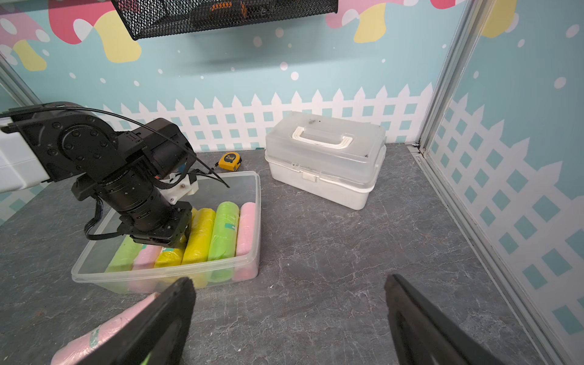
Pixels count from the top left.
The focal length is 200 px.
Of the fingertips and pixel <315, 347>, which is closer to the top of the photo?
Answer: The fingertips are nearer the top of the photo than pixel <315, 347>.
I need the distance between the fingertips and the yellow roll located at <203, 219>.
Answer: That's about 370 millimeters.
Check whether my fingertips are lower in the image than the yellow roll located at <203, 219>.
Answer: Yes.
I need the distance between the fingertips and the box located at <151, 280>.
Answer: That's about 338 millimeters.
